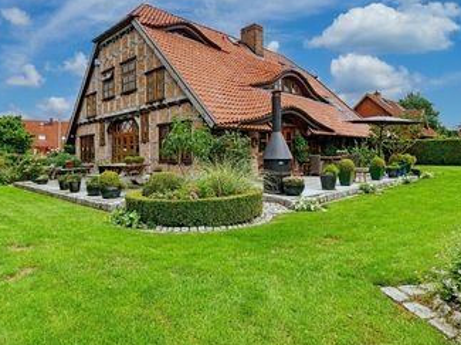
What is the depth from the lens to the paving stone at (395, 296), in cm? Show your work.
Edges: (383, 286), (407, 301)
True span across the line of sight ≈ 29.4 cm
Span in pixels = √((407 - 383)² + (301 - 286)²) = 28 px
Focal length ≈ 390 px
Depth = focal length × true span / span in pixels = 390 × 29.4 / 28 = 409.5 cm
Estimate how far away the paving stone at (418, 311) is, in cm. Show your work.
Edges: (403, 302), (433, 317)
True span across the line of sight ≈ 31.4 cm
Span in pixels = √((433 - 403)² + (317 - 302)²) = 34 px
Depth = focal length × true span / span in pixels = 390 × 31.4 / 34 = 360.2 cm
